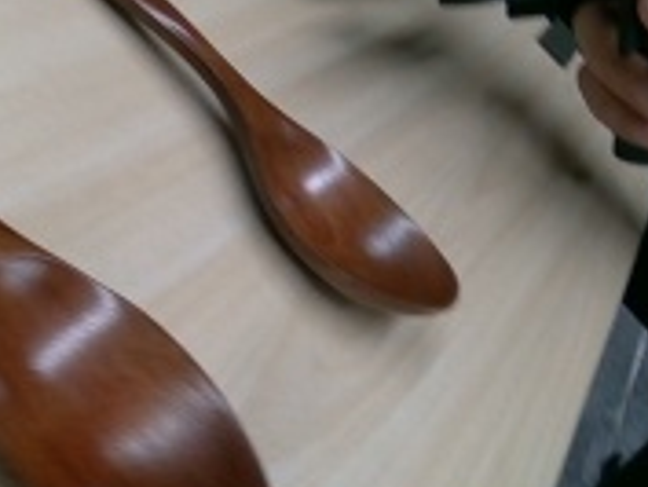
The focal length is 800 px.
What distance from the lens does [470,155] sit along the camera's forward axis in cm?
29.5

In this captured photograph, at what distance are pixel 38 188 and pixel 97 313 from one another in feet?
0.127

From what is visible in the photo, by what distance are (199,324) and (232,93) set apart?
0.066 m

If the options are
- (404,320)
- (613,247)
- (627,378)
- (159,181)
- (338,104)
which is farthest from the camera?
(627,378)

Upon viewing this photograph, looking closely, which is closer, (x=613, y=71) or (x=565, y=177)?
(x=613, y=71)

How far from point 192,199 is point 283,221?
0.075 ft

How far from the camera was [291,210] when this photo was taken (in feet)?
0.646

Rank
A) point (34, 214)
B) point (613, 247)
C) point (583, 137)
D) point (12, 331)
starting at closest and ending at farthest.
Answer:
point (12, 331) < point (34, 214) < point (613, 247) < point (583, 137)

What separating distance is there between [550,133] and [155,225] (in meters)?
0.227

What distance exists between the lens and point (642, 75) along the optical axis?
0.294 meters

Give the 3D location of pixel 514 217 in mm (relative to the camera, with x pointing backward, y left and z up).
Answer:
(-290, -66, 9)

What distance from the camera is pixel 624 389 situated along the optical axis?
5.269 ft

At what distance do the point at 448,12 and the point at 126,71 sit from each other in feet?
0.656

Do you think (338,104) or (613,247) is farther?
(613,247)

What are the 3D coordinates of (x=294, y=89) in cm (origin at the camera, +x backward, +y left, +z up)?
(-24.6, 1.0, 4.8)

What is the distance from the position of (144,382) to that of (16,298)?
1.04 inches

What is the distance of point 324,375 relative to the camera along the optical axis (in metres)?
0.188

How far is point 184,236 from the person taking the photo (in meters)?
0.184

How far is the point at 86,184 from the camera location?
0.173m

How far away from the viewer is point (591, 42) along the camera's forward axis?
30.2cm

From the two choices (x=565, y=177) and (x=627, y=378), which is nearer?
(x=565, y=177)

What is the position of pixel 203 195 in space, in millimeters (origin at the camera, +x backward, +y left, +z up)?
(-195, 30, 12)

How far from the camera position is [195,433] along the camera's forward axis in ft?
0.449
